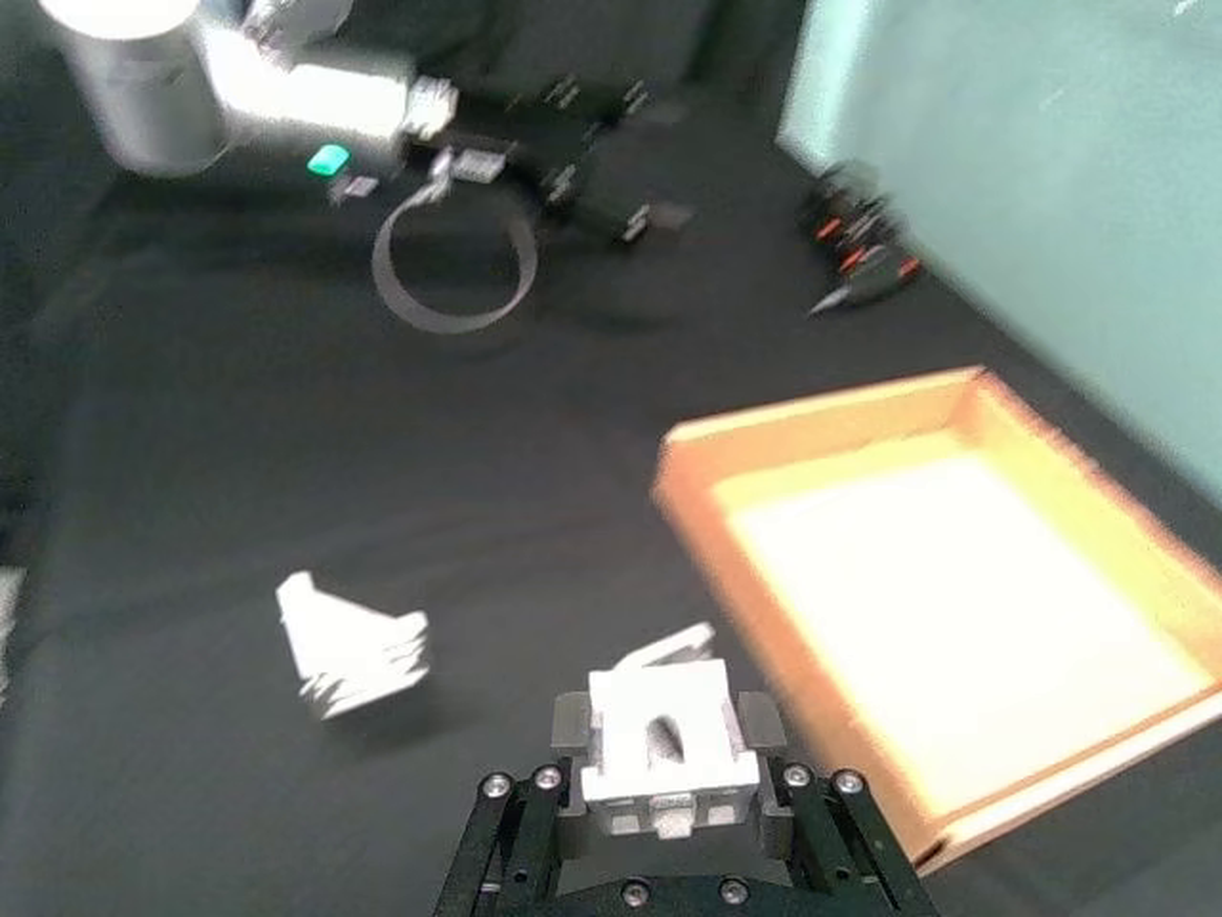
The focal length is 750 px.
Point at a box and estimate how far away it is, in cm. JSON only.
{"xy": [978, 629], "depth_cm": 34.6}
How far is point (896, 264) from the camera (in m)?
0.554
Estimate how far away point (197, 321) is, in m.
0.421
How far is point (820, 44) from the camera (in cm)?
102.2
